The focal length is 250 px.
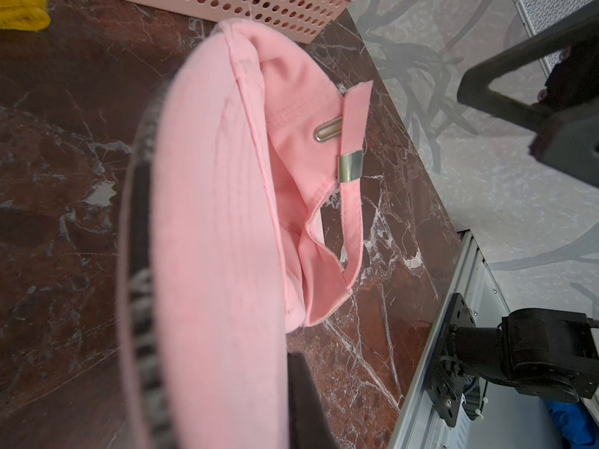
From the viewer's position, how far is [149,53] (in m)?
0.216

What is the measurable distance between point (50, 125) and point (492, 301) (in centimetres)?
77.0

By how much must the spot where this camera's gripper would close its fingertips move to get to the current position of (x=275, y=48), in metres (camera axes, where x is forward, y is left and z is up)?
(0.030, 0.005, 0.132)

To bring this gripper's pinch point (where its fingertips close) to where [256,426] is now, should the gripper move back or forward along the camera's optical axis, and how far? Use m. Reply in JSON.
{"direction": "back", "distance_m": 0.041}

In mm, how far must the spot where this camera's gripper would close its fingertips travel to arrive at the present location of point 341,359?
201

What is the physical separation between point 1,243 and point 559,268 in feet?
2.756

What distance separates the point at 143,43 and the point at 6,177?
15.3 cm

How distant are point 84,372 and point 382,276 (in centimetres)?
32.7

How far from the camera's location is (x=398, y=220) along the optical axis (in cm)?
43.2

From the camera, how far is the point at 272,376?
64mm

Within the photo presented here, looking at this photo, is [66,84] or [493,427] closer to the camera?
[66,84]

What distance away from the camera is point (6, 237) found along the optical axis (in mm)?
131

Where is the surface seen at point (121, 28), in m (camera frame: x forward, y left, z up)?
(0.205, 0.154, 0.158)

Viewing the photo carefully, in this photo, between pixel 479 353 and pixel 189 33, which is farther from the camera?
pixel 479 353

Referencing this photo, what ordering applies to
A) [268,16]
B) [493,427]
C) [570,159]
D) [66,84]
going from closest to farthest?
[570,159]
[66,84]
[268,16]
[493,427]

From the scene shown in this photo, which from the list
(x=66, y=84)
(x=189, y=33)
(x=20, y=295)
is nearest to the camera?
(x=20, y=295)

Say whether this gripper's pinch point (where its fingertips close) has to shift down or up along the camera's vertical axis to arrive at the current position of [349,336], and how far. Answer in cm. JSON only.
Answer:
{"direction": "down", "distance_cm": 6.7}

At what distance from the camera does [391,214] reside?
16.68 inches

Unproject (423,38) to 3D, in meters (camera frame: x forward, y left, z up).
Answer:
(0.544, -0.254, 0.362)

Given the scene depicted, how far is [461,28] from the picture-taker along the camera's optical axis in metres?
0.508

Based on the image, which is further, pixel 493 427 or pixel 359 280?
pixel 493 427

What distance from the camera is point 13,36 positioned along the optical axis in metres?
0.155

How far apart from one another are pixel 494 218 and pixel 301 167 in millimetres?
618

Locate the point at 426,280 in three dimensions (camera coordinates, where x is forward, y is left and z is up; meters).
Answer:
(0.439, -0.208, -0.087)

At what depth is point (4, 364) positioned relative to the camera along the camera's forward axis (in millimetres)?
119

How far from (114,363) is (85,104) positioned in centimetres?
17.1

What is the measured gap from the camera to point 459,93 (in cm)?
15.7
